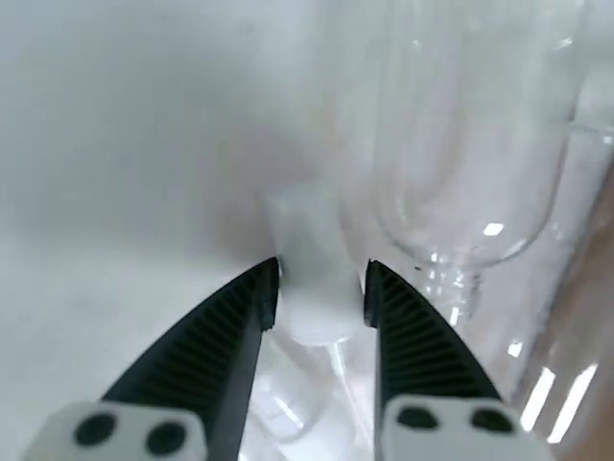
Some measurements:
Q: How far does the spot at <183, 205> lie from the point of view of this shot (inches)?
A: The depth is 5.3 inches.
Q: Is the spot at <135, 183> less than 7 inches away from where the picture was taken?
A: yes
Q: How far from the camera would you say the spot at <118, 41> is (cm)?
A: Approximately 11.9 centimetres.
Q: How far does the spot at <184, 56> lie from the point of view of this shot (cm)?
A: It's roughly 12.4 centimetres from the lens.
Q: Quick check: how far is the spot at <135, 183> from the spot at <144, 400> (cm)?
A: Estimated: 6.8 centimetres.
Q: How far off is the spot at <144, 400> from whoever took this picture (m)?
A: The camera is 0.085 metres from the spot at <144, 400>.
